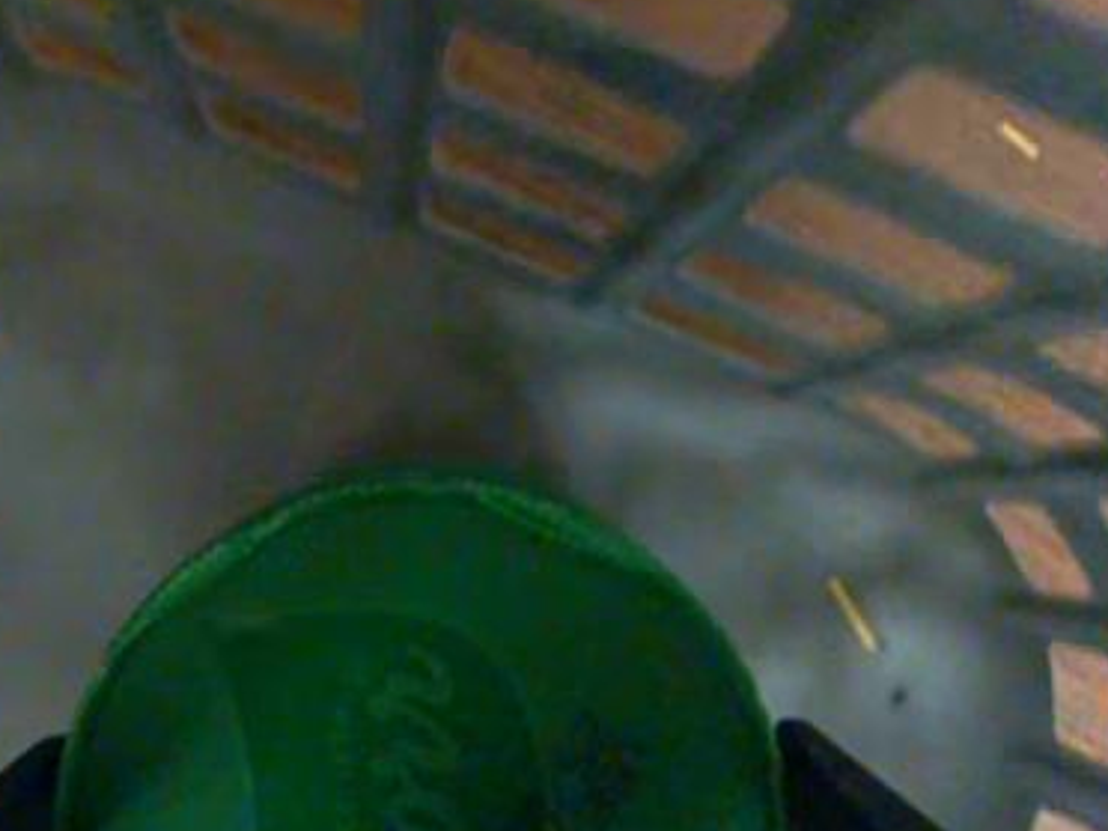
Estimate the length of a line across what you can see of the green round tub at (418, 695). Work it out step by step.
Real span ~ 5.9 cm
Edge pixels: (75, 723), (769, 723)
Span in the image = 769 - 75 = 694 px
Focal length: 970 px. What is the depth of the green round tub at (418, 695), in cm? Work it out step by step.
Depth = focal length * real span / span in the image = 970 * 5.9 / 694 = 8.2 cm
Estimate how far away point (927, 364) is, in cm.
12.5
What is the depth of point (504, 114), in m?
0.109
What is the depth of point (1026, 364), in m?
0.113
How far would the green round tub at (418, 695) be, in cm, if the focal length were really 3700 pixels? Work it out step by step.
Depth = focal length * real span / span in the image = 3700 * 5.9 / 694 = 31.5 cm
